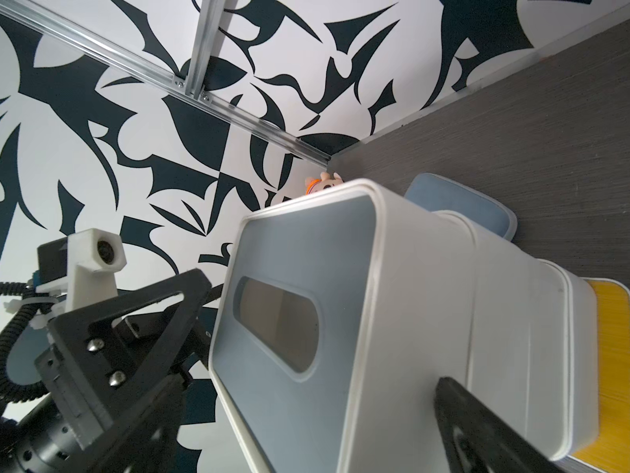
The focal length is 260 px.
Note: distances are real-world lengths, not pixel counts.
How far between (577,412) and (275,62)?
0.593 meters

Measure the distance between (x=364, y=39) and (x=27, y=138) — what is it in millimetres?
643

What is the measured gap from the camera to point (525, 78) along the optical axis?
38.4cm

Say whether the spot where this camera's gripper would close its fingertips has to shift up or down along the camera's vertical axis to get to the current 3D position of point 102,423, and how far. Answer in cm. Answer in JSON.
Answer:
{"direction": "down", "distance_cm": 3.3}

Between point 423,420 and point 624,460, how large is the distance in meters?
0.215

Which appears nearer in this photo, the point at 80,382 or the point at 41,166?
the point at 80,382

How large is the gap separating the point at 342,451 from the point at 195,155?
2.249ft

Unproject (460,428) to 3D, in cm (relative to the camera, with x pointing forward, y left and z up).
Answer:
(7.9, -4.3, -5.3)

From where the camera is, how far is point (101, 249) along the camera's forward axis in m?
0.210

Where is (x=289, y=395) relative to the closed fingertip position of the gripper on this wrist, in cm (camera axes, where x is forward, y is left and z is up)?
(1.5, 1.0, -1.0)

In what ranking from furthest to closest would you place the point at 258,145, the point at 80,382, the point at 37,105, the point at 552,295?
1. the point at 258,145
2. the point at 37,105
3. the point at 552,295
4. the point at 80,382

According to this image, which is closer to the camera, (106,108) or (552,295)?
(552,295)

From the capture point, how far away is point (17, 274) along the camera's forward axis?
19.03 inches

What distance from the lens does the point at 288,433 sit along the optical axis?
0.103 m

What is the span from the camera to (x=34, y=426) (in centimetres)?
16.6

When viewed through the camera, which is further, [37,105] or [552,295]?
[37,105]

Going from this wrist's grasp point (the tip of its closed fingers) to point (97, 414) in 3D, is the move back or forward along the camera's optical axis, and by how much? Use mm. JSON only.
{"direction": "forward", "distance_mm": 33}

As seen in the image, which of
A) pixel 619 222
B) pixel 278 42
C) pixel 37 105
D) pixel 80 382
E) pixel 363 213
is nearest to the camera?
pixel 363 213

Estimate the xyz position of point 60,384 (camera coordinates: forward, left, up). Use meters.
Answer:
(0.135, 0.134, -0.072)

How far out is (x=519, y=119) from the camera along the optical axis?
37.9 cm

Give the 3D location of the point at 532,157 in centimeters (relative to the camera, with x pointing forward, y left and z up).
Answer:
(35.4, -28.7, 9.7)

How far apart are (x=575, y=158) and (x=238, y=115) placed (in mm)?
654

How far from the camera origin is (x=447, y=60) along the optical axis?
0.433 m

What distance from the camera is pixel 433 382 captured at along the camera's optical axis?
0.092 meters

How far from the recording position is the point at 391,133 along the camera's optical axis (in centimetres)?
59.1

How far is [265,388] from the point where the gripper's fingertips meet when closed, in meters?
0.046
